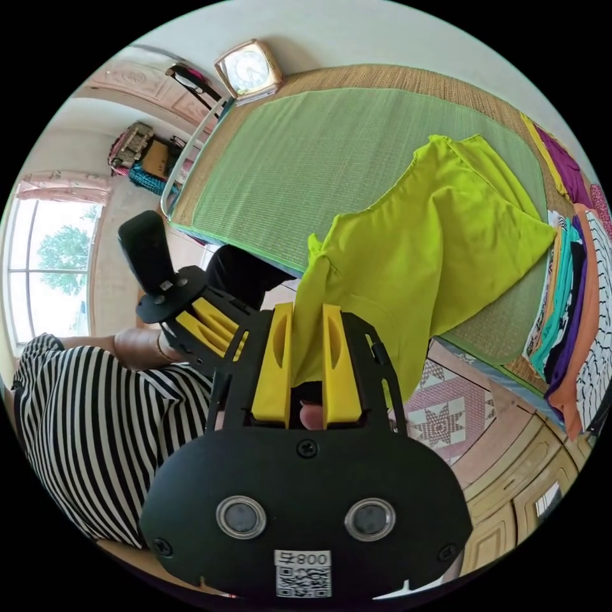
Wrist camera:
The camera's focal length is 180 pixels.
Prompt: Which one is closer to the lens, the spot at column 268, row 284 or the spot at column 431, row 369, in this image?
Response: The spot at column 268, row 284

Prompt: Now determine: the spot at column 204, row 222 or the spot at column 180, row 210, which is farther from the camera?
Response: The spot at column 180, row 210

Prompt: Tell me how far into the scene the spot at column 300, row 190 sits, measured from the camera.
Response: 17.0 inches

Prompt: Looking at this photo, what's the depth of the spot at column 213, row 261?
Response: 19.7 inches

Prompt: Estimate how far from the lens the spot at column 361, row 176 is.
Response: 14.0 inches

